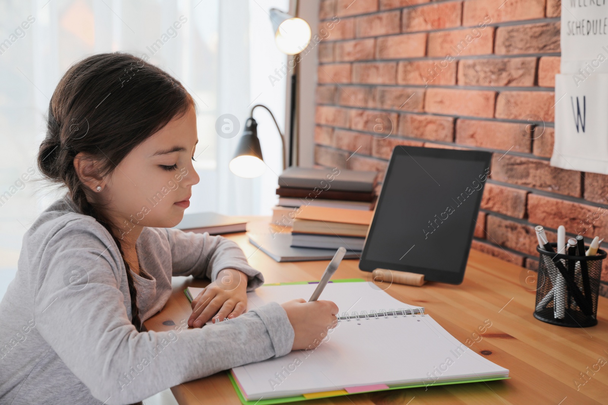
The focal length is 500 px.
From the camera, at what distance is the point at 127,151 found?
2.64ft

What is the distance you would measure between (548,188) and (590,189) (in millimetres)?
105

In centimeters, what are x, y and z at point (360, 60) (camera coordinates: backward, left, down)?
(-183, -21, -52)

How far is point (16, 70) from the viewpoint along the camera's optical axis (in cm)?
162

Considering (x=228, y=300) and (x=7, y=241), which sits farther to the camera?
(x=7, y=241)

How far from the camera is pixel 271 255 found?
3.99 feet

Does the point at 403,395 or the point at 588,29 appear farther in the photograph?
the point at 588,29

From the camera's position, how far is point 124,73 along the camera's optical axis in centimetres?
81

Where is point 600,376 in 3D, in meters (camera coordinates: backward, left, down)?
(-0.69, -0.41, 0.24)

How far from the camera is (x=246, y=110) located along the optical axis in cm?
201

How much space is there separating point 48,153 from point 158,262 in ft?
0.91

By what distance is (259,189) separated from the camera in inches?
83.2

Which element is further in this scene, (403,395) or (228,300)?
(228,300)

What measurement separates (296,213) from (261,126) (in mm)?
852

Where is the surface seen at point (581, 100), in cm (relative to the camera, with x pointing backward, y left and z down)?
(-102, -56, -21)

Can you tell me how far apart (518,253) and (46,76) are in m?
1.54

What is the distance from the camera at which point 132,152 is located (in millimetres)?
807

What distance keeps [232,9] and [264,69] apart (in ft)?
0.84

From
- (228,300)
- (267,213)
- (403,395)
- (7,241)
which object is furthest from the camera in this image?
(267,213)

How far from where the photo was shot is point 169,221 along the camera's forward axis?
34.7 inches

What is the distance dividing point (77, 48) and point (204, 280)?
108 centimetres

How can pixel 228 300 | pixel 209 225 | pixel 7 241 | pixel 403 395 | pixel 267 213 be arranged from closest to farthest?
pixel 403 395, pixel 228 300, pixel 209 225, pixel 7 241, pixel 267 213

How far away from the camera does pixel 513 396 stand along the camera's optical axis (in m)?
0.64
